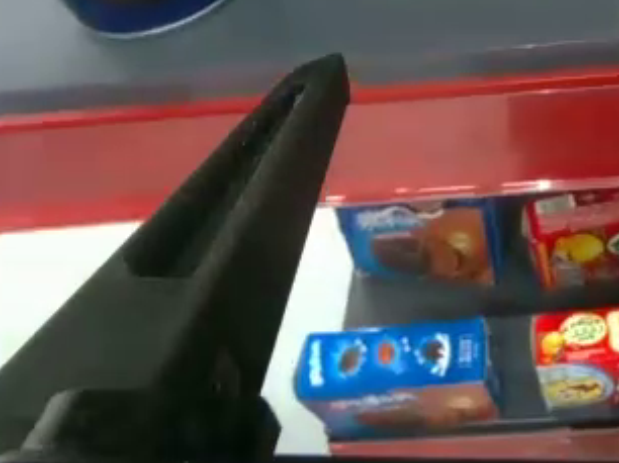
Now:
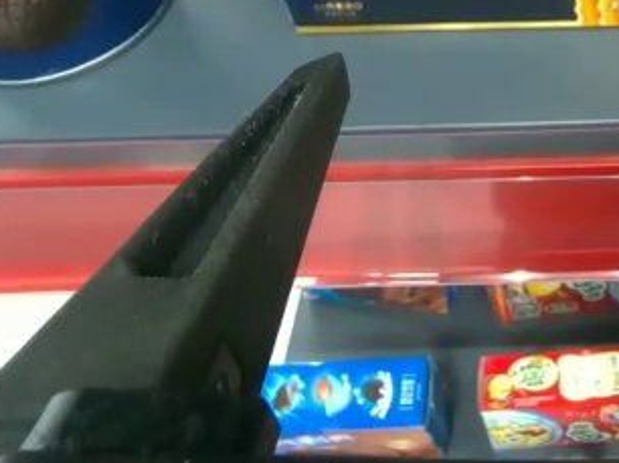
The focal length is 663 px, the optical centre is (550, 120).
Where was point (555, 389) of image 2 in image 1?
[605, 342]
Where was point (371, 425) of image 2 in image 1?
[433, 382]
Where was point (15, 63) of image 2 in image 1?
[132, 17]
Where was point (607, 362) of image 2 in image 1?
out of view
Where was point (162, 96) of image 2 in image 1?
[261, 39]
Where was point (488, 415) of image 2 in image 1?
[542, 370]
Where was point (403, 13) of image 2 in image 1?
out of view
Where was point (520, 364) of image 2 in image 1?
[571, 321]
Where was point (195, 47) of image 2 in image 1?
out of view
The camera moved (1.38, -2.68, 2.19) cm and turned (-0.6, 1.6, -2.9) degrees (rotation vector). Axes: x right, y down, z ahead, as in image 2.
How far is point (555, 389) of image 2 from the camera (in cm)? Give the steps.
Same point in image 1: (605, 342)
Lens distortion: small
With the camera's turn undone = (605, 342) rotated by (0.6, -1.6, 2.9) degrees = (575, 336)
Parallax in y = 336 - 389 = -53 px
Pixels from centre = 336 - 120 = 216 px
Depth = (focal length * move down - pixels from centre * move ahead) / parallax = (663 * (-2.68) - 216 * 2.19) / (-53) = (-1776.84 - 473.04) / (-53) = -2249.88 / (-53) = 42.5 cm
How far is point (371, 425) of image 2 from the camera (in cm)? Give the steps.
Same point in image 1: (433, 382)
Lens distortion: small
With the camera's turn undone = (433, 382) rotated by (0.6, -1.6, 2.9) degrees = (401, 369)
Parallax in y = 369 - 425 = -56 px
Pixels from centre = 369 - 120 = 249 px
Depth = (focal length * move down - pixels from centre * move ahead) / parallax = (663 * (-2.68) - 249 * 2.19) / (-56) = (-1776.84 - 545.31) / (-56) = -2322.15 / (-56) = 41.5 cm
